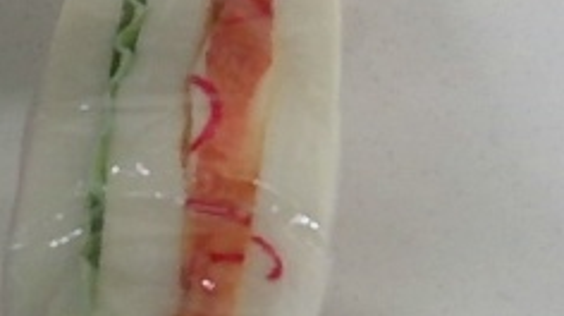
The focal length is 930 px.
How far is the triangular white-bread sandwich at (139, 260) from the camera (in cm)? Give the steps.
True span ≈ 4.9 cm
Opposite edges: (10, 248), (329, 278)
Span in pixels = √((329 − 10)² + (278 − 248)²) = 320 px
Depth = focal length × true span ÷ span in pixels = 930 × 4.9 ÷ 320 = 14.2 cm
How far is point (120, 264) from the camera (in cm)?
13.4
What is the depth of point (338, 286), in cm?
21.4
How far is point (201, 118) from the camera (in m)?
0.146
